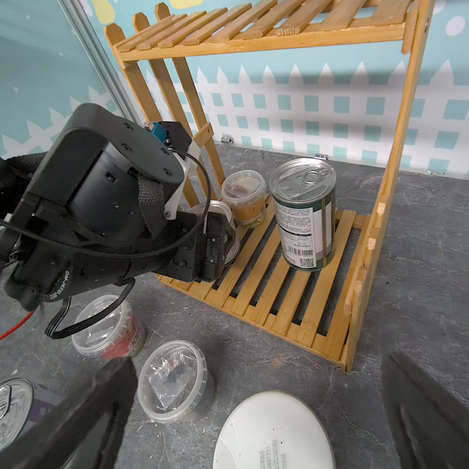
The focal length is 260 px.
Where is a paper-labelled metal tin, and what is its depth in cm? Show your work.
Position in the image: (305, 215)
Edges: (302, 157), (302, 270)
Size in pixels = 270 - 157 = 113 px
Actual size ~ 14.1 cm
Depth = focal length * actual size / size in pixels = 260 * 14.1 / 113 = 32.4 cm
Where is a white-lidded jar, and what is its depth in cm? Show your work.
Position in the image: (273, 430)
Edges: (221, 429), (324, 429)
Size in pixels = 324 - 221 = 103 px
Actual size ~ 7.6 cm
Depth = focal length * actual size / size in pixels = 260 * 7.6 / 103 = 19.2 cm
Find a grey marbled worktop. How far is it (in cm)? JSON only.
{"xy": [456, 251], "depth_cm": 36.2}
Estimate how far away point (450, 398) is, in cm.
7.0
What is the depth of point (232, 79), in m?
0.59
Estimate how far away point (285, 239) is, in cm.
34.2
